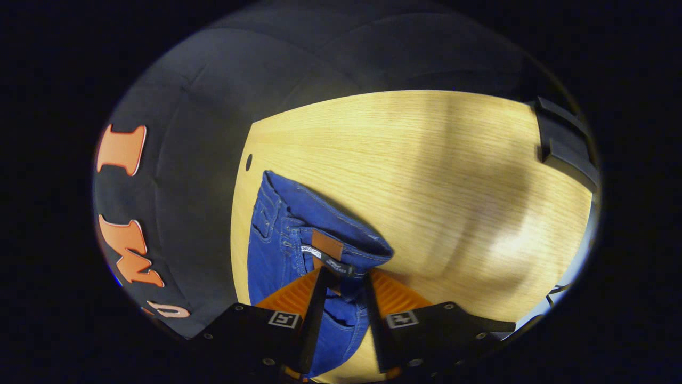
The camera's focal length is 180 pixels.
**Where in the image can you see the waistband? If it isn't there, say 'missing'.**
(346, 256)

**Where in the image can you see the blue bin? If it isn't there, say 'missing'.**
missing

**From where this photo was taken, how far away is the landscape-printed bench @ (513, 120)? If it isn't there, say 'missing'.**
missing

